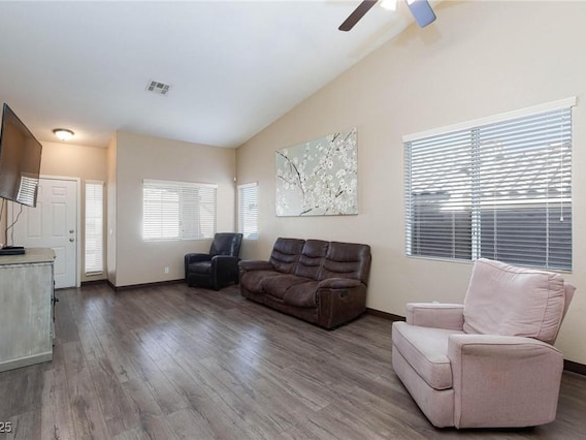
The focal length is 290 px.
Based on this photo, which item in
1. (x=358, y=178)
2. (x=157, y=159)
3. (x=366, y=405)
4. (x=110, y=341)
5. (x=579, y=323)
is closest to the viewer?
(x=366, y=405)

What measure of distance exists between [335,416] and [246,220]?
4.68 meters

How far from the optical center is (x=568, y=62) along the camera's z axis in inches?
97.7

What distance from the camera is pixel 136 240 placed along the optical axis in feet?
16.8

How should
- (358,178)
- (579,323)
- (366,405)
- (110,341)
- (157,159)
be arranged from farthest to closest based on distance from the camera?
(157,159)
(358,178)
(110,341)
(579,323)
(366,405)

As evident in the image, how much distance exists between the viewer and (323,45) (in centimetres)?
357

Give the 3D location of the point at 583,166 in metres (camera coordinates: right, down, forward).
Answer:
(2.36, -0.43, 2.43)

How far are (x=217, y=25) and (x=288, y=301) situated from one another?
3.23m

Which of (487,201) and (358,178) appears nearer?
(487,201)

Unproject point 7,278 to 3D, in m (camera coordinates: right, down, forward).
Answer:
(-2.40, 0.49, 2.35)

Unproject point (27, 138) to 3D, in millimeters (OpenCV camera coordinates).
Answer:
(-2872, -875, 3025)

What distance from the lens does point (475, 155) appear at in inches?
119

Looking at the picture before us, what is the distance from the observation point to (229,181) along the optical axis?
635 cm

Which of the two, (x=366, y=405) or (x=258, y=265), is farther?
(x=258, y=265)

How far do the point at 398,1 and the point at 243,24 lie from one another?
1.59 metres

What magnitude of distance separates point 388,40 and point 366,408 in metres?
3.96

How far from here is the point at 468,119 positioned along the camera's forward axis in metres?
3.04

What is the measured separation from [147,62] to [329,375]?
12.7 ft

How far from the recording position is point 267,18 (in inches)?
120

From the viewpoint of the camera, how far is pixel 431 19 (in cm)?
242

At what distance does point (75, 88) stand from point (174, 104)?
4.04 feet

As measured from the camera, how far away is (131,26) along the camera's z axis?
2873mm

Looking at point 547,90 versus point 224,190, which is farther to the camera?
point 224,190
